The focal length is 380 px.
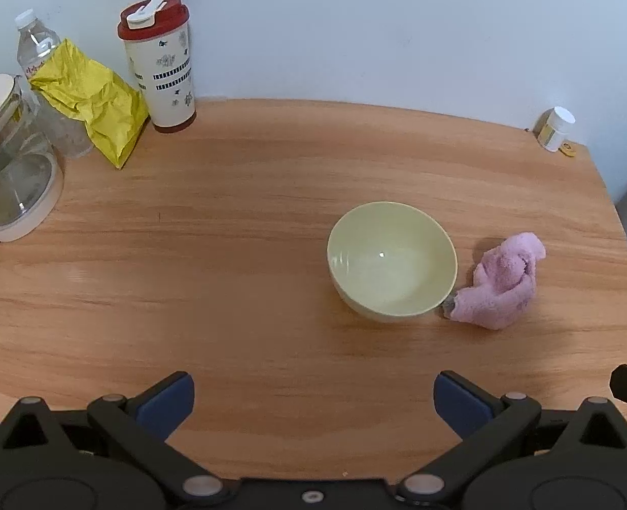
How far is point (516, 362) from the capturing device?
33.8 centimetres

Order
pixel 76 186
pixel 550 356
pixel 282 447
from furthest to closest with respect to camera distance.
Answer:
1. pixel 76 186
2. pixel 550 356
3. pixel 282 447

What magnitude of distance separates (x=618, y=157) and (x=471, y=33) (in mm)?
407

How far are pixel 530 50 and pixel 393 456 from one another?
0.532m

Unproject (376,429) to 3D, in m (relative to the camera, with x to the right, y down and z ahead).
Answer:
(0.055, 0.153, 0.305)

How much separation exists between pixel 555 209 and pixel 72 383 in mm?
626

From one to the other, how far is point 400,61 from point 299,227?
277 millimetres

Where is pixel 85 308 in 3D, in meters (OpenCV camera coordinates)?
(-0.244, 0.052, 0.352)

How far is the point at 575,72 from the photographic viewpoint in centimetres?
42.0

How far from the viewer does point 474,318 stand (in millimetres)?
341

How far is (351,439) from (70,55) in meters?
0.551

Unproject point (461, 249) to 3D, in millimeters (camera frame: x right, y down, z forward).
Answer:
(167, -8, 405)

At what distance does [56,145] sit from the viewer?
1.430 feet

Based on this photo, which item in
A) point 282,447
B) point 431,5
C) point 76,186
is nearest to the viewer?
point 282,447

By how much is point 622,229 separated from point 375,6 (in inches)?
18.86

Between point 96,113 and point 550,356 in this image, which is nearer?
point 550,356

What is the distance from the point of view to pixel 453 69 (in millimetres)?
464

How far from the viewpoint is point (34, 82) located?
1.080 ft

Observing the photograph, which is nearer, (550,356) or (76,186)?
(550,356)

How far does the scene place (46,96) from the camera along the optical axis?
0.357 metres

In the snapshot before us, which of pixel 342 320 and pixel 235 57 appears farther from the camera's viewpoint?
pixel 235 57

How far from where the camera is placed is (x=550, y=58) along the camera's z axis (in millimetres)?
413

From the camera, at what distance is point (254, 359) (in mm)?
335
